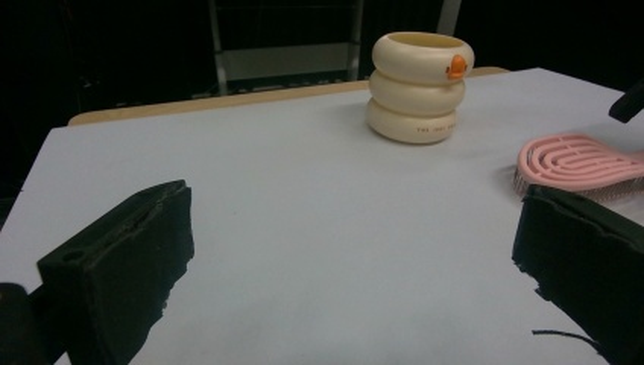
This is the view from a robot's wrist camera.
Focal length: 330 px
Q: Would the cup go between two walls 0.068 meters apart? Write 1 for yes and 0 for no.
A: 0
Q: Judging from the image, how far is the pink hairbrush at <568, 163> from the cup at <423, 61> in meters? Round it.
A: 0.15
